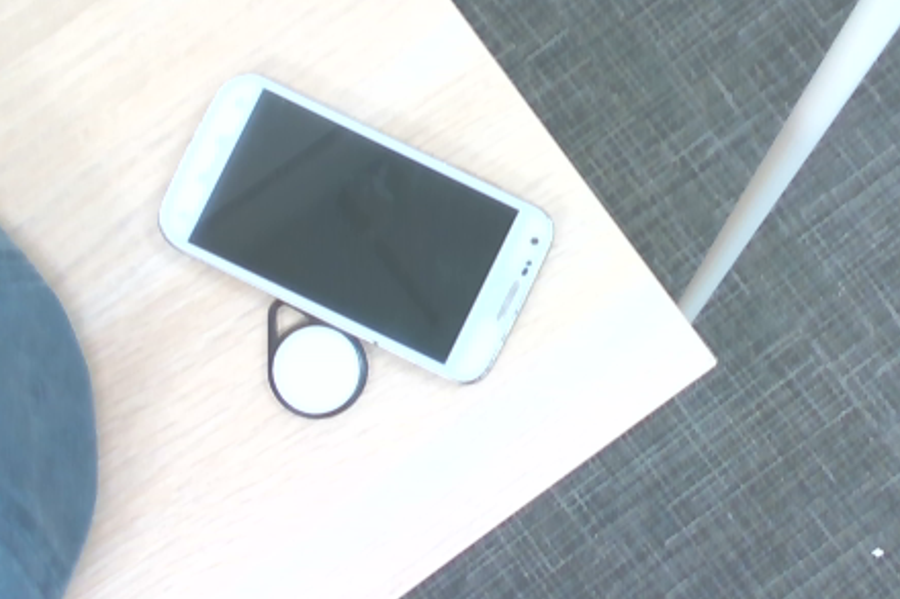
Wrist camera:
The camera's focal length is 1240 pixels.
depth at the small round tag located at (x=318, y=369): 0.437 m
max dimension of the white phone located at (x=358, y=227): 0.129 m
the white phone located at (x=358, y=227) aperture needed: 0.067 m
